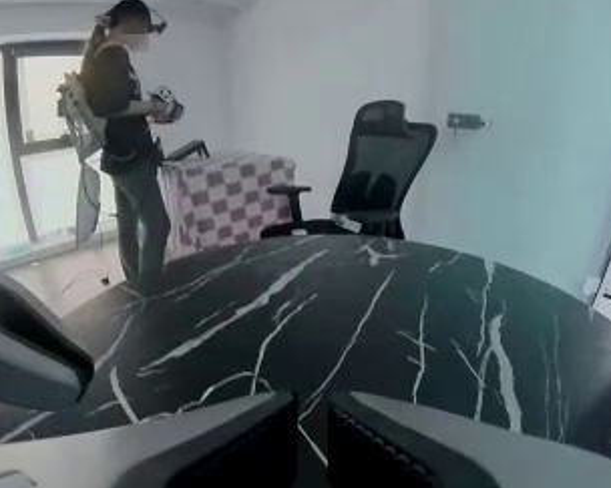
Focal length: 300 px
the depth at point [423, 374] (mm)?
282 mm
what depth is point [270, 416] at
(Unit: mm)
90 mm
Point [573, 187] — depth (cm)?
113.0 cm
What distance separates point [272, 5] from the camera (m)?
2.202 m
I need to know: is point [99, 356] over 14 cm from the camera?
Yes
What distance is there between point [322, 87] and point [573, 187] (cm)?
171.1 cm
